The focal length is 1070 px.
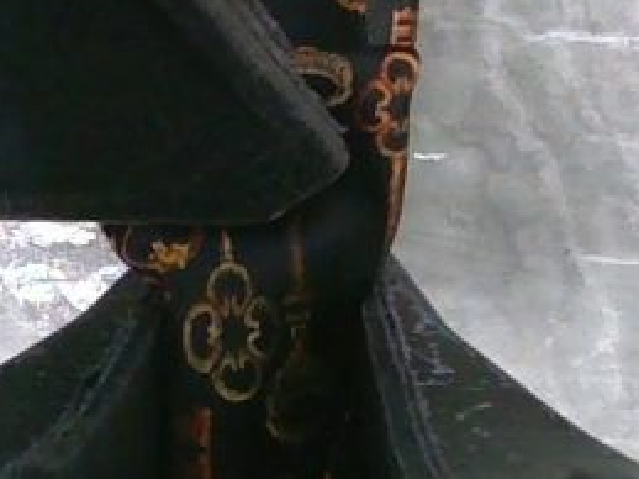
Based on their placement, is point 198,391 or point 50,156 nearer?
point 50,156

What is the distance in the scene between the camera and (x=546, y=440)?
0.081m

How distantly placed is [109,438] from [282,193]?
0.116ft

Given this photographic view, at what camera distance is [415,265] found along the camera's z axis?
0.505 feet

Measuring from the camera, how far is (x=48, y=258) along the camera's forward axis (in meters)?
0.155

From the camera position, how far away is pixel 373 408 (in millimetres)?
99

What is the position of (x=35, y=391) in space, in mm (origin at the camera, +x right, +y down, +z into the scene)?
(-24, 12, 90)

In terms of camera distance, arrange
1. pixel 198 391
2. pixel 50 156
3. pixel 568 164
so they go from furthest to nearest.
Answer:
pixel 568 164 → pixel 198 391 → pixel 50 156

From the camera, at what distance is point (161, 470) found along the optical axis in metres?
0.112

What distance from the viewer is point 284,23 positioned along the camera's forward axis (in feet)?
0.411

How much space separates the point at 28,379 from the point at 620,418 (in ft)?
0.334

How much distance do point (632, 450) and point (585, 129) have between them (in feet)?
0.178

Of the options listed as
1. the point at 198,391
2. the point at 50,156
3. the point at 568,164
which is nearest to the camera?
the point at 50,156

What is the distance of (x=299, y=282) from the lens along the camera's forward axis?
12.4 centimetres

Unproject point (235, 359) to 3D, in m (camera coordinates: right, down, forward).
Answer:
(-0.010, 0.013, 0.123)

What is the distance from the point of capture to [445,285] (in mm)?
155

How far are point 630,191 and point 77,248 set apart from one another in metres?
0.079

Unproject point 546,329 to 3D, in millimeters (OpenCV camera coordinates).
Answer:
(33, 13, 158)

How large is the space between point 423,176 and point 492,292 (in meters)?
0.021

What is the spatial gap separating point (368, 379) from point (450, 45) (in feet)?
0.179

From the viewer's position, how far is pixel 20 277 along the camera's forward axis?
6.18 inches

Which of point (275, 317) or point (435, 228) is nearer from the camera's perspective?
point (275, 317)
